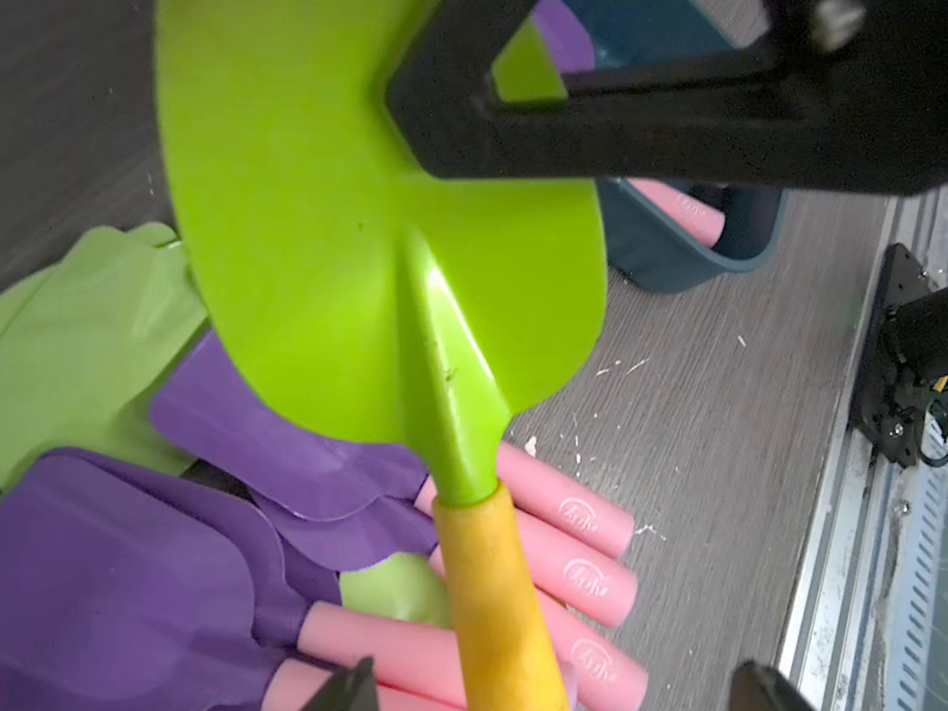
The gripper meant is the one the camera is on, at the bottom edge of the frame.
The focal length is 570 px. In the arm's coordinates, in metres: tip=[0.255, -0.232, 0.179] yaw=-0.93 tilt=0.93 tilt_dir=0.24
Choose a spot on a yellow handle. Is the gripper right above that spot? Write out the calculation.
Yellow handle: pixel (526, 687)
Spot straight below the gripper: (490, 688)
Gap right in the picture ≈ 0.008 m
Gap up in the picture ≈ 0.000 m
Picture right, in the arm's axes = (cos(yaw), sin(yaw)) = (cos(-0.93), sin(-0.93)) = (0.598, -0.802)
Picture up, in the arm's axes = (-sin(yaw), cos(yaw)) = (0.802, 0.598)
Move = gap right · picture right + gap up · picture up = 0.008 · (0.598, -0.802) + 0.000 · (0.802, 0.598) = (0.005, -0.006) m
Goal = tip + move = (0.255, -0.232) + (0.005, -0.006) = (0.260, -0.238) m
Distance to move = √(0.005² + (-0.006)²) = 0.008 m
Lined up (within 0.02 m)? 0.008 < 0.02, so yes
